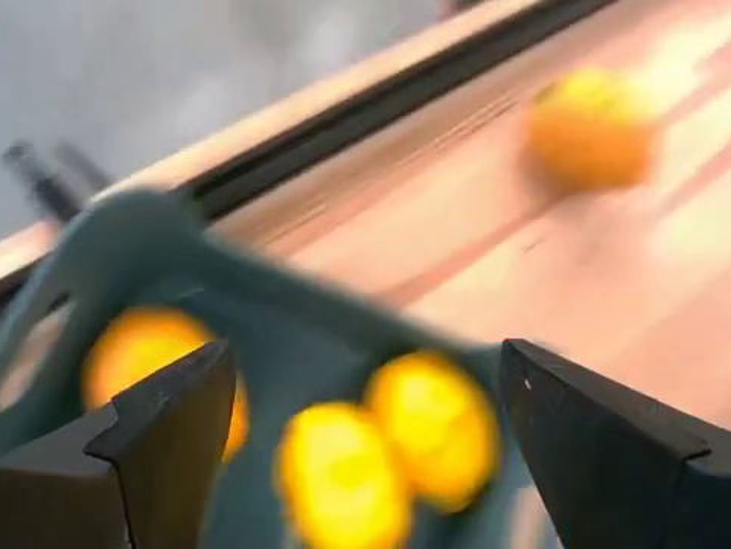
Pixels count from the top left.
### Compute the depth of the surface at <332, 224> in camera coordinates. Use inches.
10.8 inches

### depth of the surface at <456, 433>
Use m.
0.207 meters

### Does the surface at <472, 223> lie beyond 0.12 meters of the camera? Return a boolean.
true

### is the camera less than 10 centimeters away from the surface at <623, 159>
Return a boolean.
false

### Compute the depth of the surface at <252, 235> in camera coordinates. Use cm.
26.2 centimeters

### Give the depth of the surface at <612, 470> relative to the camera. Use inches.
2.8 inches

